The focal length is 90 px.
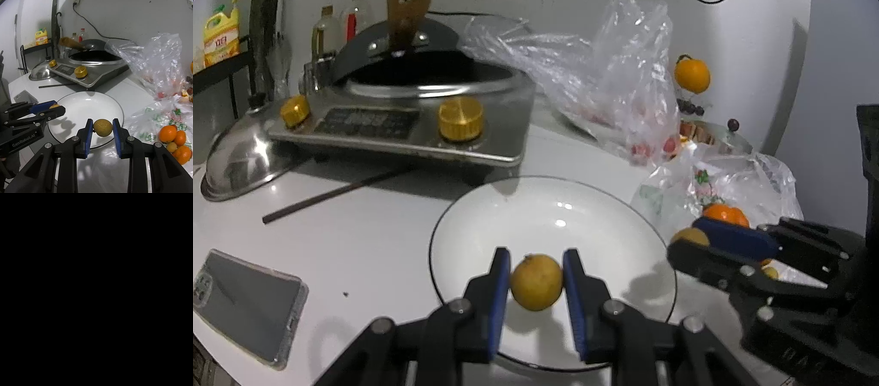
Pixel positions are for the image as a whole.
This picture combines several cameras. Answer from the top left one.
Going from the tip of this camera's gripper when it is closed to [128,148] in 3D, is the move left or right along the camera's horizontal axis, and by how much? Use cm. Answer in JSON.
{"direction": "right", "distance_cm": 1.7}

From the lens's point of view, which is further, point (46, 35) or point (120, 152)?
point (46, 35)

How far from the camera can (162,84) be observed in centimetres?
26.6

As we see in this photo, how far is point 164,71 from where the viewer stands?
257 millimetres

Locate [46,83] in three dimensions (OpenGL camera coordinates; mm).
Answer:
(-247, 66, -404)

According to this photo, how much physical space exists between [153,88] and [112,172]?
0.317m

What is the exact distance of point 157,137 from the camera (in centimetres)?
16.5

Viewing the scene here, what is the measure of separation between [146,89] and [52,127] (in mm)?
358

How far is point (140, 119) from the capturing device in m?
0.207

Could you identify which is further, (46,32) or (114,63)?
(46,32)

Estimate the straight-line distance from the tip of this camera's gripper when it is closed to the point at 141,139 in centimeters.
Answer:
11.5

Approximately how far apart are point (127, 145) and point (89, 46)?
45.9cm

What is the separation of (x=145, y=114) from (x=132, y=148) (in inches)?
7.24

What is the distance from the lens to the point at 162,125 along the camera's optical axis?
0.190 m

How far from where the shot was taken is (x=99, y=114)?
234mm

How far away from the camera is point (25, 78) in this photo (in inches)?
19.04

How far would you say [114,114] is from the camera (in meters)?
0.215

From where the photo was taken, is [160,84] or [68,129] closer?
[68,129]

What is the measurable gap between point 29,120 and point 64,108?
7.1cm

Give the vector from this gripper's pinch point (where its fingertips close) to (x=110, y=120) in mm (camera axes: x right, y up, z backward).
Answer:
(25, -19, -83)

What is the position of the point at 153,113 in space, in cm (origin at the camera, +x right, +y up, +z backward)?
(15.5, -4.7, -21.2)

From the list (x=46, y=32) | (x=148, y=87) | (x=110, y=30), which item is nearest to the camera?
(x=148, y=87)

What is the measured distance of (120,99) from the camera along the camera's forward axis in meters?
0.296

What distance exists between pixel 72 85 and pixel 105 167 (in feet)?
1.041

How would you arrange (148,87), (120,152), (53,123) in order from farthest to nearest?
(148,87), (53,123), (120,152)

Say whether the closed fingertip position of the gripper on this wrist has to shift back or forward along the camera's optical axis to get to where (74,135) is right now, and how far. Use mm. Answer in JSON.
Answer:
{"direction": "forward", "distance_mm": 52}

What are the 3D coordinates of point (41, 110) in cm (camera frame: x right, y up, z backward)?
(-10.5, -2.6, -15.2)
